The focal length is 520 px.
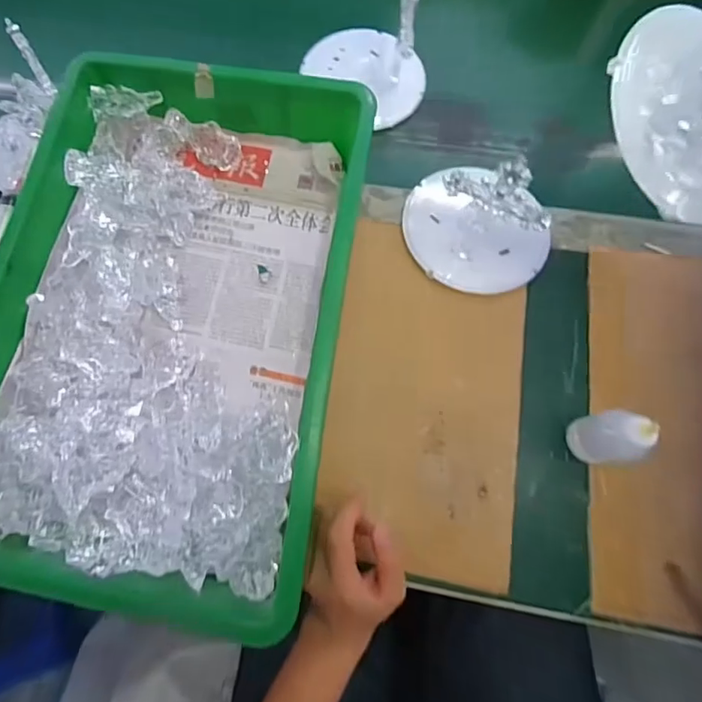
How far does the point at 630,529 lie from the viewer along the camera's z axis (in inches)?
17.95

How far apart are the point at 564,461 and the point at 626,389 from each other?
0.267ft

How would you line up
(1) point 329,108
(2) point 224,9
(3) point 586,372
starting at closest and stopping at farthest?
(1) point 329,108 < (3) point 586,372 < (2) point 224,9

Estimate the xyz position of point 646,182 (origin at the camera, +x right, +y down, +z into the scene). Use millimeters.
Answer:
(167, -99, 315)

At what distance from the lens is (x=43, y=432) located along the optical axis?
14.33 inches

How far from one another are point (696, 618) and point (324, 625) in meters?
0.268

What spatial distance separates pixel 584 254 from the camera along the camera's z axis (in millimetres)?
500

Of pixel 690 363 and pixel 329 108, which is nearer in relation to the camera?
pixel 329 108

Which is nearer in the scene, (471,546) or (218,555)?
(218,555)

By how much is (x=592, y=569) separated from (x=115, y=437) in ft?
1.238

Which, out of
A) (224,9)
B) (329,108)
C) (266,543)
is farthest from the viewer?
(224,9)

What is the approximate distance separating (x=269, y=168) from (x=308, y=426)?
267mm

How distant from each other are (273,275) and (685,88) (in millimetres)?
316

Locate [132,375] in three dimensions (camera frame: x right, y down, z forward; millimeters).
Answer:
(-181, 20, 414)

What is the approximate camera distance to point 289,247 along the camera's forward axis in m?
0.473

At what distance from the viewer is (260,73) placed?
16.42 inches

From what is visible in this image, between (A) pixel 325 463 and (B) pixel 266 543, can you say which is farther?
(A) pixel 325 463

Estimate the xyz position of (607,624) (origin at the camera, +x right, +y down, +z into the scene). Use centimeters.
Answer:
(18.2, 19.5, 44.3)

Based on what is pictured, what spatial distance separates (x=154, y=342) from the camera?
0.426 meters

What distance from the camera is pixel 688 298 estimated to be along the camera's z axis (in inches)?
19.44

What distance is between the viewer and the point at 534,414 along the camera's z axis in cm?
46.8

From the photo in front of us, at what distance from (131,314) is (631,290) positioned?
441 millimetres

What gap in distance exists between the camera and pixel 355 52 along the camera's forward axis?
53.4 cm
